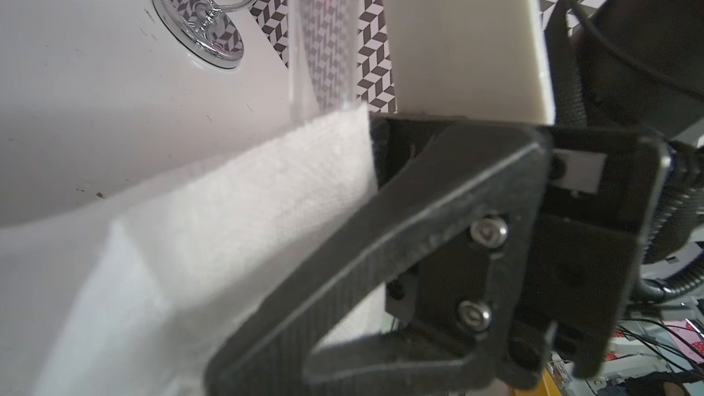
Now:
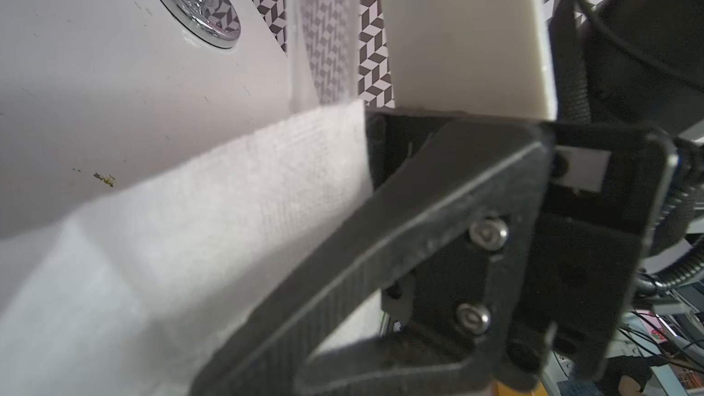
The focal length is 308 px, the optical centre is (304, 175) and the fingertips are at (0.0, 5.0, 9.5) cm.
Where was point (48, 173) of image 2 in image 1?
[51, 194]
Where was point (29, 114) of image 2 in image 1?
[34, 138]
